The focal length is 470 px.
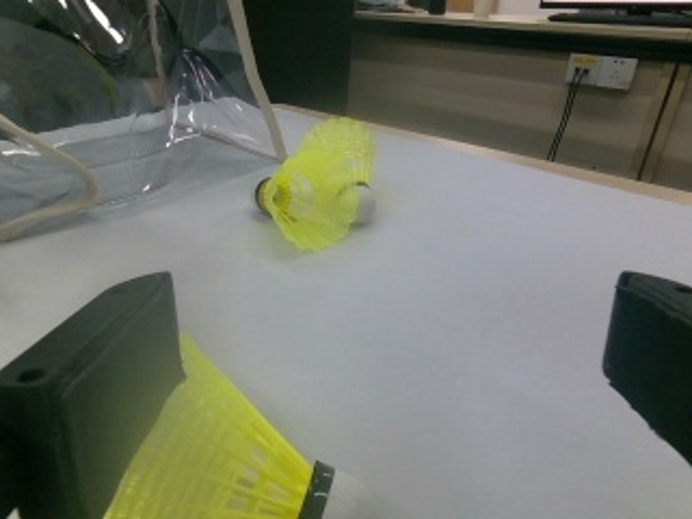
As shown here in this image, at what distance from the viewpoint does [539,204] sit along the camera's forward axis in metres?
0.375

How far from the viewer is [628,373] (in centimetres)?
8.4

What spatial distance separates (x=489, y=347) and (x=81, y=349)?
0.196 meters

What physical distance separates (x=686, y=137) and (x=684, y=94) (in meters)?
0.115

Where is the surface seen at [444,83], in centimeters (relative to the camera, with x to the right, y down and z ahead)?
(34.0, -61.0, 161.7)

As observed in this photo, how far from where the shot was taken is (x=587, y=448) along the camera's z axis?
174 mm

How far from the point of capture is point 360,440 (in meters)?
0.177

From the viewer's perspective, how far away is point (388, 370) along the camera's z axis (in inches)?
8.21

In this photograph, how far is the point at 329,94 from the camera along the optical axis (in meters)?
1.312

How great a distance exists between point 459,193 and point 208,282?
0.223m

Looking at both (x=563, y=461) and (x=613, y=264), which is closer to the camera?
(x=563, y=461)

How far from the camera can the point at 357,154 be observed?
0.350 m

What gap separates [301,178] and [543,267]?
171 millimetres

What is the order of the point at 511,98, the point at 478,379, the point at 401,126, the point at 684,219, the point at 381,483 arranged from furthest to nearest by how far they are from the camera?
the point at 401,126, the point at 511,98, the point at 684,219, the point at 478,379, the point at 381,483

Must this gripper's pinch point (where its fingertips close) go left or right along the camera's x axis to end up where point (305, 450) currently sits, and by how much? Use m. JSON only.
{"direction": "left", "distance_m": 0.024}

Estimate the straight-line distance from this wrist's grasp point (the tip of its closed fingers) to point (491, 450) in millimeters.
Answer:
99

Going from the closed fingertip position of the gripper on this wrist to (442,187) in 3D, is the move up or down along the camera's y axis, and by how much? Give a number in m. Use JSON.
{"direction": "up", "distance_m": 0.069}

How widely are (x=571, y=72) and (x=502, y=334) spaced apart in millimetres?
1390

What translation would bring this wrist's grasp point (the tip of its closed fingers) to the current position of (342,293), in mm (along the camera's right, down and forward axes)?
(-12, 12, 150)

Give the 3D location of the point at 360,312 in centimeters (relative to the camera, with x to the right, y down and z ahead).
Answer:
(0.7, 2.8, 24.6)

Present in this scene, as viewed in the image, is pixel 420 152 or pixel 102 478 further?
pixel 420 152

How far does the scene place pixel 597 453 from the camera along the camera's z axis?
17.2cm

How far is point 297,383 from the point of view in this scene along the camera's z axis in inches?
7.91

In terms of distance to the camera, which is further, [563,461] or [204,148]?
[204,148]

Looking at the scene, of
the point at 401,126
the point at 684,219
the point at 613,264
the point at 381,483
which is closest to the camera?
the point at 381,483

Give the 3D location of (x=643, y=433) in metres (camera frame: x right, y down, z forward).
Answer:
(0.115, 0.067, 0.180)

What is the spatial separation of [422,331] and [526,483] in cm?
8.6
